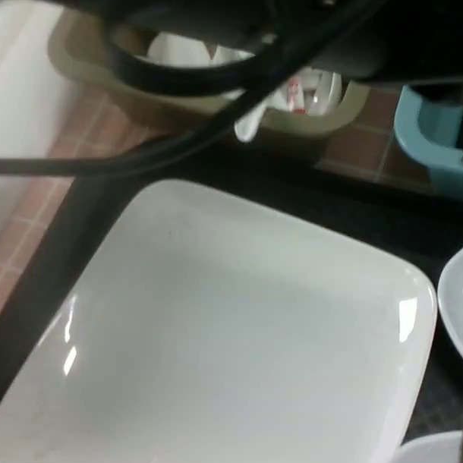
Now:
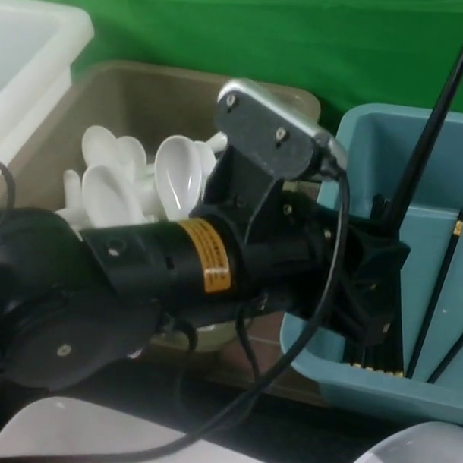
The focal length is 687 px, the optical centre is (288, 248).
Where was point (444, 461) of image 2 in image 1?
out of view
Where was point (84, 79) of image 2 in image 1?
out of view
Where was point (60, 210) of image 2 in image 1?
out of view
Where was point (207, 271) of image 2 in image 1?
hidden
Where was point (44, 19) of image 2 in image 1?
out of view
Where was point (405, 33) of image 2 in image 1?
out of view
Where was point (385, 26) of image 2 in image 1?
out of view
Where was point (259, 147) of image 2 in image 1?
out of view
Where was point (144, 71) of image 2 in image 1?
out of view
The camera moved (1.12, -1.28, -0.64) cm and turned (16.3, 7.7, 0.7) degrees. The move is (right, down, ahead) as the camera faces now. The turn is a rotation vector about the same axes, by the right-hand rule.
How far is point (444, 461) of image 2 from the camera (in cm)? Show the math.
In image 1: out of view, so can't triangulate
Estimated depth ≈ 47.1 cm
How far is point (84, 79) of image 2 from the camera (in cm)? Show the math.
In image 1: out of view, so can't triangulate
Estimated depth ≈ 61.0 cm
